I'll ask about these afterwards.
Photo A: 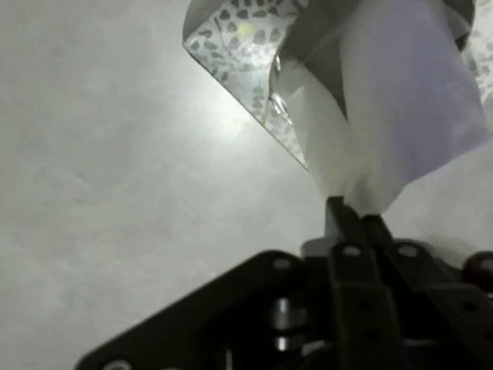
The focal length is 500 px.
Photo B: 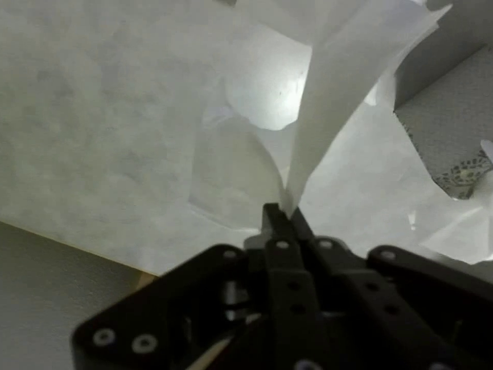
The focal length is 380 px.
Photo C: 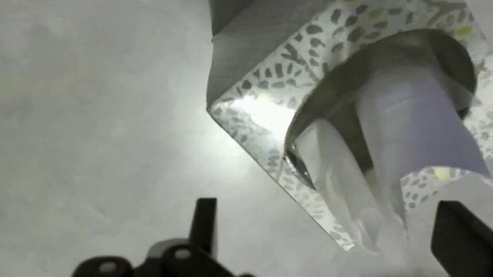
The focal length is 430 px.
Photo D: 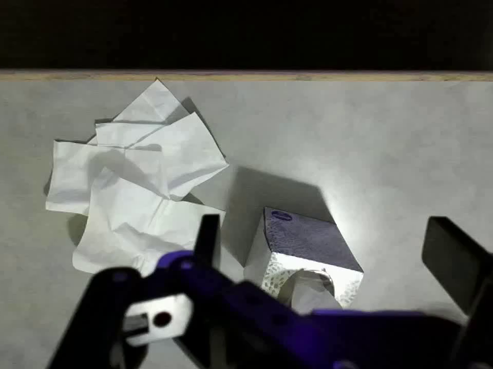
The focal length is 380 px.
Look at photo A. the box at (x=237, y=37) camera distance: 20.3 cm
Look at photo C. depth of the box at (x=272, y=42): 19.5 cm
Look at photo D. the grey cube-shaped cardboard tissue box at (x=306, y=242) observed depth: 46.6 cm
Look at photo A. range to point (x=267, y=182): 40.9 cm
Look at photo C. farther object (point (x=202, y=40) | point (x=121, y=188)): point (x=121, y=188)
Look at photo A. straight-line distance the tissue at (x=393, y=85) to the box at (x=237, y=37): 7.2 cm
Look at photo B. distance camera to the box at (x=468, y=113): 40.1 cm
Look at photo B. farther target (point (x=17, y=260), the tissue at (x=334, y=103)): point (x=17, y=260)
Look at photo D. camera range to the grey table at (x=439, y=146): 52.6 cm
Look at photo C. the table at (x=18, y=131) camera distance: 34.6 cm
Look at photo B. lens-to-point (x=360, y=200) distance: 58.2 cm
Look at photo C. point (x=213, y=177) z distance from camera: 37.0 cm
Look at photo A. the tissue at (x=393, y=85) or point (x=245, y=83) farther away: point (x=245, y=83)
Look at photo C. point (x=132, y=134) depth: 35.0 cm
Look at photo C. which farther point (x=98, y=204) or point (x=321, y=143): point (x=98, y=204)
